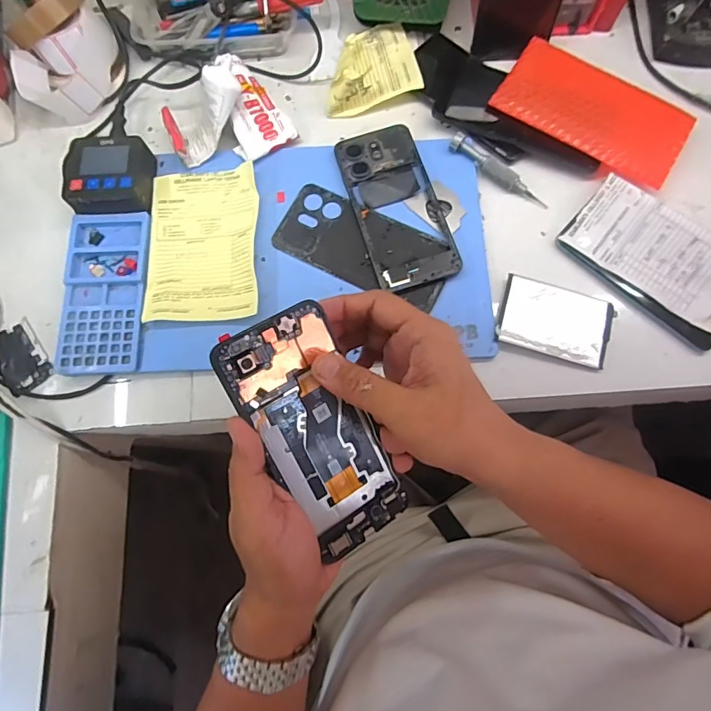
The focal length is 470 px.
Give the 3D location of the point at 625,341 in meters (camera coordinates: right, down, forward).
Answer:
(0.236, -0.013, 0.403)

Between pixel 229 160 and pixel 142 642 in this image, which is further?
pixel 142 642

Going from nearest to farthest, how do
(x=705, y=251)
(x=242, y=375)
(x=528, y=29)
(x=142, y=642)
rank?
(x=242, y=375)
(x=705, y=251)
(x=528, y=29)
(x=142, y=642)

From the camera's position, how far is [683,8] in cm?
46.5

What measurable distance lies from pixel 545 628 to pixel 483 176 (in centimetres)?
38.0

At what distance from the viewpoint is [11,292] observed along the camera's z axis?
44.2 cm

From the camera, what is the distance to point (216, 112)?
0.425 metres

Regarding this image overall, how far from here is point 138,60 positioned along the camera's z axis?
49.5 cm

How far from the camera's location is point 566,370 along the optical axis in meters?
0.397

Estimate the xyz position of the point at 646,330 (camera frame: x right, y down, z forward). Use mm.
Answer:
(255, -22, 404)

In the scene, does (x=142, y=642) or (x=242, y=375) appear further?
(x=142, y=642)

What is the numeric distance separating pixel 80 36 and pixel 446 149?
37.4 centimetres

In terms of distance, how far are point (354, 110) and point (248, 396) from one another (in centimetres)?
33.9

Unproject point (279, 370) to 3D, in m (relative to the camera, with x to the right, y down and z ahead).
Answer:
(-0.046, 0.009, 0.284)

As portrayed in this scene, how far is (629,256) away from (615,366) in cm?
10.1

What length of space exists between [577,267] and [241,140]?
0.341 meters

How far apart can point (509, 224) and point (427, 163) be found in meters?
0.098

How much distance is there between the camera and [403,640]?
0.353 m

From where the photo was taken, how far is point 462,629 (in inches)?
13.55

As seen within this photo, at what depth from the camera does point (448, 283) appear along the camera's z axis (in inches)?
16.41

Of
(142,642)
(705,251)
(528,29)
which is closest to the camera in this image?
(705,251)

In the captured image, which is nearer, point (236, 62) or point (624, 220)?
point (624, 220)

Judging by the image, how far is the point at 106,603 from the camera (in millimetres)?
460
